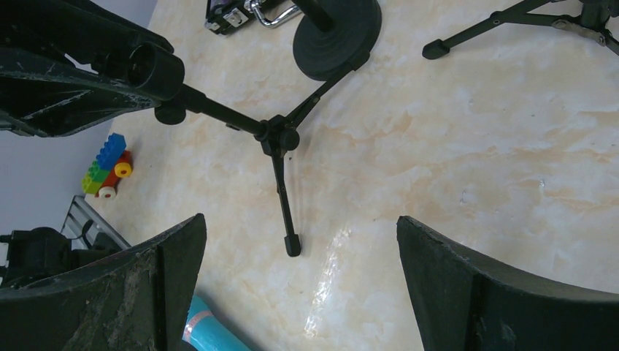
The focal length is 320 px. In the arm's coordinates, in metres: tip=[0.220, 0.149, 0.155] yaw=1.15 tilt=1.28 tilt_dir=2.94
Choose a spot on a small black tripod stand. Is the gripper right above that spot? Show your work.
Small black tripod stand: pixel (587, 25)
Spot straight below the gripper: (407, 250)
Error right in the picture ~ 0.146 m
Error up in the picture ~ 0.132 m
Picture right, in the arm's axes = (cos(yaw), sin(yaw)) = (cos(1.15), sin(1.15)) = (0.408, 0.913)
Picture up, in the arm's axes = (-sin(yaw), cos(yaw)) = (-0.913, 0.408)
Move = error right * picture right + error up * picture up = 0.146 * (0.408, 0.913) + 0.132 * (-0.913, 0.408) = (-0.061, 0.187) m
Target = tip + move = (0.220, 0.149) + (-0.061, 0.187) = (0.159, 0.336) m
Length of the move = sqrt((-0.061)**2 + 0.187**2) = 0.197 m
Lined up (within 0.02 m)? 0.197 >= 0.02, so no
